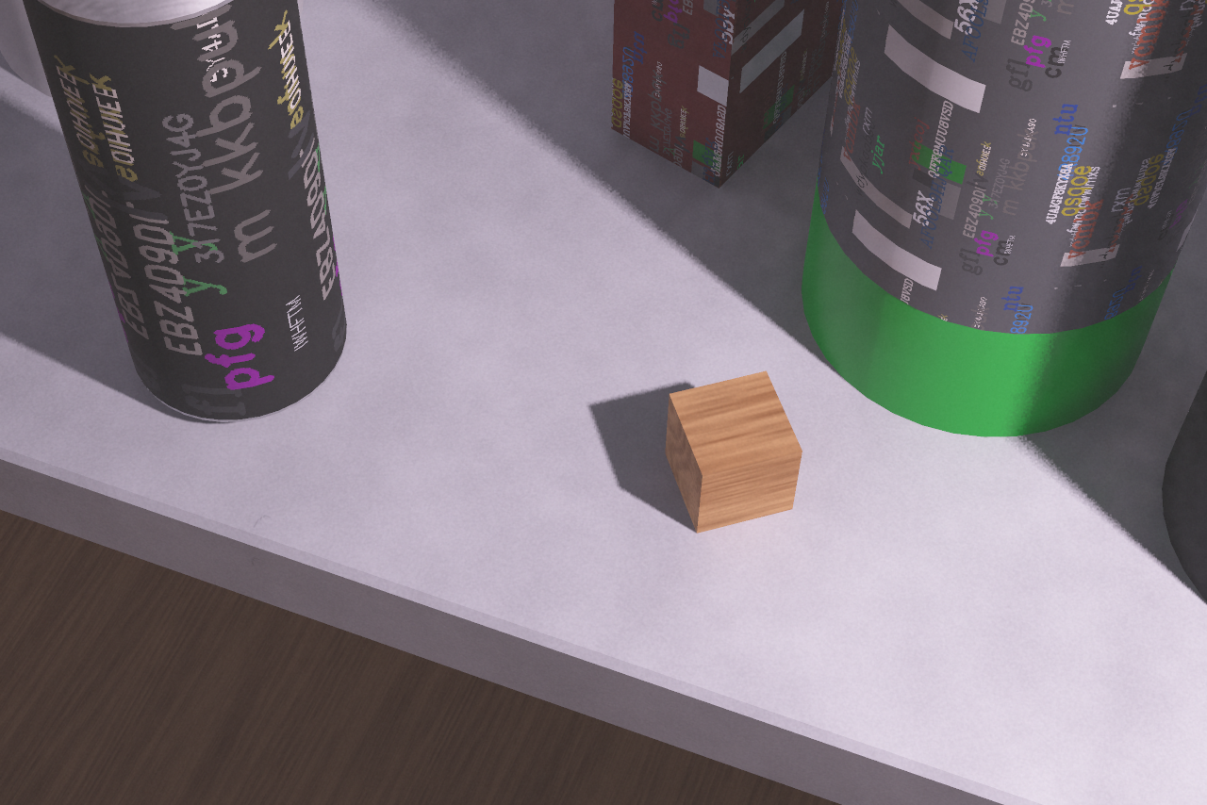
In the real scene, the surface at 726,99 and the block at 732,451 are separated by 103 mm, point to point.
Judging by eye, the surface at 194,79 is 362 mm from the camera.
Measured from the camera, the farther of the block at 732,451 and the surface at 112,21 is the block at 732,451.
